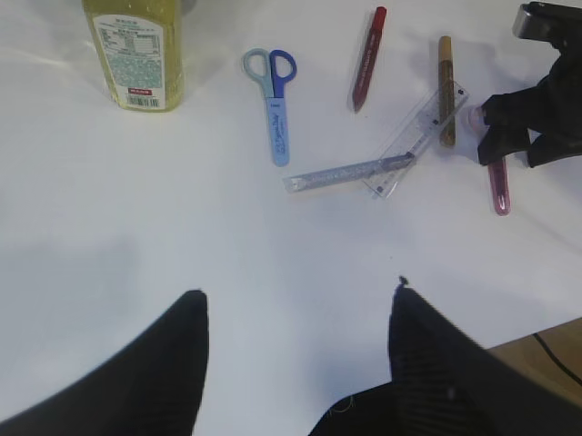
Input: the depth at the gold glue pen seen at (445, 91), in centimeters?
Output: about 46.8 cm
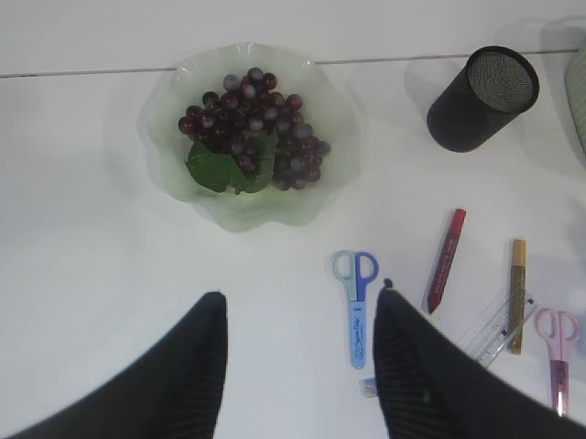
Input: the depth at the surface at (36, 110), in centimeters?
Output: about 50.7 cm
